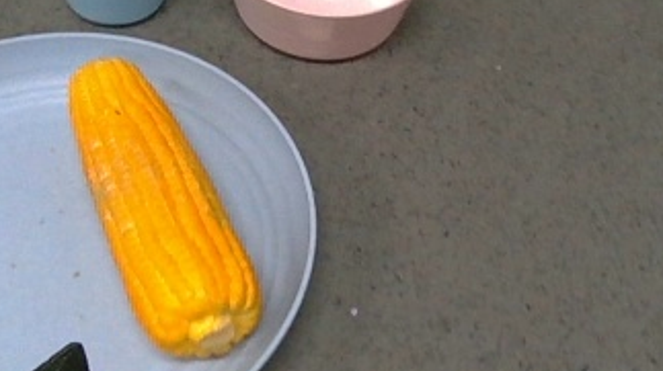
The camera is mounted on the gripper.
1. If the corn were nudged away from the picture's centre line, which way would it travel, left or right?
Left
2. Which way should the camera pan to push the corn out of the frame as quickly as possible: left or right?
Right
